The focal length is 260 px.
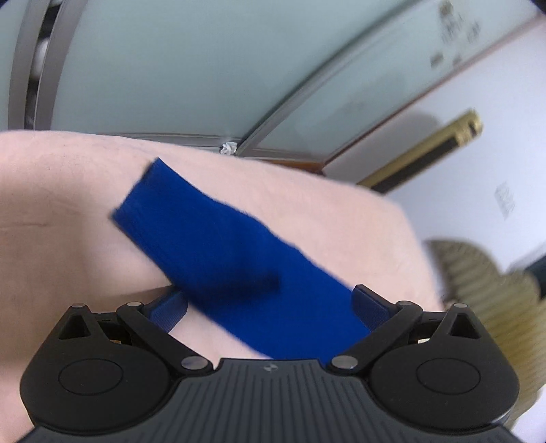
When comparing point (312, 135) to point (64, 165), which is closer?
point (64, 165)

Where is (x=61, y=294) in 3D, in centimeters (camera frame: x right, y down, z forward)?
(-10.5, 3.5, 9.4)

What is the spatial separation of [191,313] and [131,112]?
58.7 cm

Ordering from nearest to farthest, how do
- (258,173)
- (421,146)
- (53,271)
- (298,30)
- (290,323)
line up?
(53,271), (290,323), (258,173), (298,30), (421,146)

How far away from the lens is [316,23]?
481mm

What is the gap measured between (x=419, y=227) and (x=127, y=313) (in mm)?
1480

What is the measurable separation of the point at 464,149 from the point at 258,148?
1.098 m

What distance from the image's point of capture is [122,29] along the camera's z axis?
0.304 meters

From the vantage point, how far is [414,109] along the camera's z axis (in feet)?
3.795

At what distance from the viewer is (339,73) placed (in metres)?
0.693

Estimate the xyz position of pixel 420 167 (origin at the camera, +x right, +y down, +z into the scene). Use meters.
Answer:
(0.697, -0.271, 1.013)

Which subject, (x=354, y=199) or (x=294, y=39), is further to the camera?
(x=294, y=39)

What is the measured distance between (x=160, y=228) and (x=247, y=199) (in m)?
0.082

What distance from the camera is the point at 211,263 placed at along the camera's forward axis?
15.9 cm

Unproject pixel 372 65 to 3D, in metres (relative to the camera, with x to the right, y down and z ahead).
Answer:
(0.359, -0.556, 0.710)

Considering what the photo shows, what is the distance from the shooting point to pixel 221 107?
0.680 meters

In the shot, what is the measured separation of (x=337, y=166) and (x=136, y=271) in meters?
1.517

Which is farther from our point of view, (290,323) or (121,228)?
(290,323)

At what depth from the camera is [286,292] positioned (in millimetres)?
188

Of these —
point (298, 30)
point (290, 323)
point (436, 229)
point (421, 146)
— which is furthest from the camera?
point (436, 229)

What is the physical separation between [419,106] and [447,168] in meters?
0.378

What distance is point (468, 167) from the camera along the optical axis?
3.415ft

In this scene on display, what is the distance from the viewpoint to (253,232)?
0.190 m
